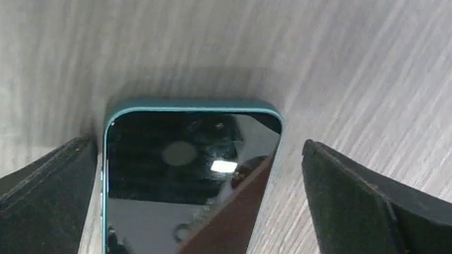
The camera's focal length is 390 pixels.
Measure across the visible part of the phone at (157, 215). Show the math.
Real span ~ 7.0 cm
Edges: (102, 215), (256, 215)
Span in pixels = 256 - 102 = 154 px
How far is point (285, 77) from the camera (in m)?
0.16
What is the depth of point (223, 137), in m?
0.15
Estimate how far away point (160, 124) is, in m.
0.14
